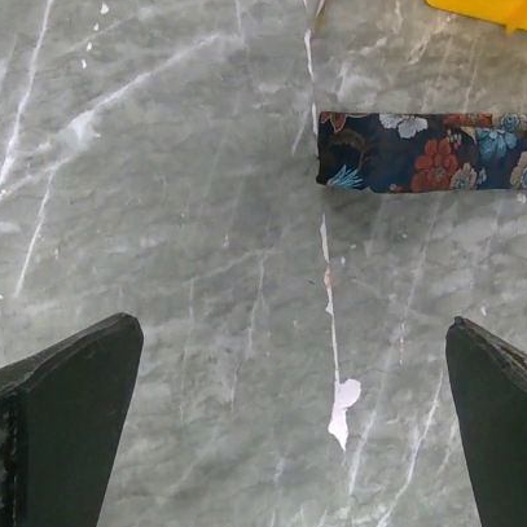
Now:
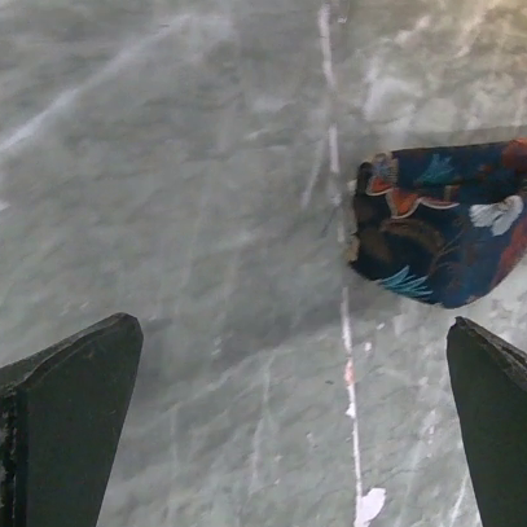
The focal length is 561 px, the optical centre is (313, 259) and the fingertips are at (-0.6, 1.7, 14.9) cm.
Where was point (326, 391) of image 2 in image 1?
[309, 289]
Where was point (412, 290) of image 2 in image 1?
[350, 180]
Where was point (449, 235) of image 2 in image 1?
[368, 135]
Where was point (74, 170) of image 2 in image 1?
[142, 118]
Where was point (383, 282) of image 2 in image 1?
[332, 180]
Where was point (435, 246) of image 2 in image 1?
[361, 145]
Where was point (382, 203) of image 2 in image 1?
[329, 126]
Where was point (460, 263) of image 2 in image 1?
[379, 156]
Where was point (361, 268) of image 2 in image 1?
[321, 177]
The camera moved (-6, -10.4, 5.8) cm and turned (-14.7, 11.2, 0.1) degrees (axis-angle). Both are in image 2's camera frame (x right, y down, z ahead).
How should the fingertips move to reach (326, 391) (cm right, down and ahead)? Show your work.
In image 1: (309, 289)
Lens distortion: small
Corrected for the turn = (309, 289) rotated by (14.7, -11.2, -0.1) degrees = (196, 142)
Parallax in y = 142 − 391 = -249 px
Pixels from centre = 142 − 259 = -117 px
Depth = (focal length × move down − pixels from centre × move ahead) / parallax = (561 × (-10.4) − (-117) × 5.8) / (-249) = (-5834.4 − (-678.6)) / (-249) = -5155.8 / (-249) = 20.7 cm
Right of the camera = (x − centre x) × depth / focal length = (326 − 313) × 20.7 / 561 = 0.5 cm
Down from the camera = (y − centre y) × depth / focal length = (391 − 259) × 20.7 / 561 = 4.9 cm
Offset = (right, down, depth) − fingertips = (0.5, 4.9, 20.7) − (-0.6, 1.7, 14.9) = (1.1, 3.2, 5.8) cm
Between the fingers? no
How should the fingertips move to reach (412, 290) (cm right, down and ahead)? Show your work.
In image 1: (350, 180)
Lens distortion: small
Corrected for the turn = (350, 180) rotated by (14.7, -11.2, -0.1) degrees = (238, 23)
Parallax in y = 23 − 290 = -267 px
Pixels from centre = 23 − 259 = -236 px
Depth = (focal length × move down − pixels from centre × move ahead) / parallax = (561 × (-10.4) − (-236) × 5.8) / (-267) = (-5834.4 − (-1368.8)) / (-267) = -4465.6 / (-267) = 16.7 cm
Right of the camera = (x − centre x) × depth / focal length = (412 − 313) × 16.7 / 561 = 2.9 cm
Down from the camera = (y − centre y) × depth / focal length = (290 − 259) × 16.7 / 561 = 0.9 cm
Offset = (right, down, depth) − fingertips = (2.9, 0.9, 16.7) − (-0.6, 1.7, 14.9) = (3.5, -0.8, 1.8) cm
Between the fingers? no
